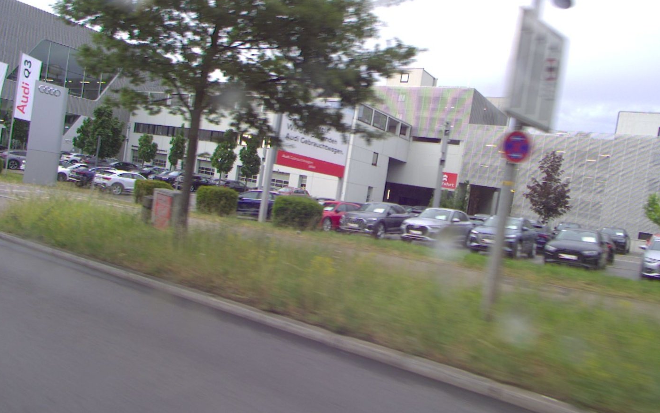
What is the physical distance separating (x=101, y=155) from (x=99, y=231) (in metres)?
29.1

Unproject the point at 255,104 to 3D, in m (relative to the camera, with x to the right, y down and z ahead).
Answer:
(-1.48, -1.99, 9.61)

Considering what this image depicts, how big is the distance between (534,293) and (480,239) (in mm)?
10467

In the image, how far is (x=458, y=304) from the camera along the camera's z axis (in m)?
6.32

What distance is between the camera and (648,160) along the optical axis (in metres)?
48.3

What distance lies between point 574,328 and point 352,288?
297 centimetres

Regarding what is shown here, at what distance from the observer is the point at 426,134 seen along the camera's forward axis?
63818 millimetres

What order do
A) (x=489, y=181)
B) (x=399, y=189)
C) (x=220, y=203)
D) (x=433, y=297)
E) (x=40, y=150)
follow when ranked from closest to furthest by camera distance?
1. (x=433, y=297)
2. (x=220, y=203)
3. (x=40, y=150)
4. (x=489, y=181)
5. (x=399, y=189)

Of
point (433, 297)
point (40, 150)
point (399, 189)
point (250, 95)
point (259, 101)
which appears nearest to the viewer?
point (433, 297)

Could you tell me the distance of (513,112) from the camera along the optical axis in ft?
18.0

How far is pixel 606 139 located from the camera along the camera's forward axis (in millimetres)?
50801

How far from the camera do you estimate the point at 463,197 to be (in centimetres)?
5901

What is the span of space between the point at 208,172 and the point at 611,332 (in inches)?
2649

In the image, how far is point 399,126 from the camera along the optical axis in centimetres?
6245

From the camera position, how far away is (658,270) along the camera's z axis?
1369cm

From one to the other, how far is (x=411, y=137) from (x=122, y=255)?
196 feet

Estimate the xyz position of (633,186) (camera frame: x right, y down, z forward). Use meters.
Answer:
(33.57, -2.12, 48.99)

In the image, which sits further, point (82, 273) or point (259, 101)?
point (259, 101)

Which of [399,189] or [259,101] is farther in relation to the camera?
[399,189]

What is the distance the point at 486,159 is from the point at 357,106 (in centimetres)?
5409

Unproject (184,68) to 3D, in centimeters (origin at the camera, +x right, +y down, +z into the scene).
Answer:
(-245, -224, 815)

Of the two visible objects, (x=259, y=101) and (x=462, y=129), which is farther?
(x=462, y=129)

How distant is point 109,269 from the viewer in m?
7.93
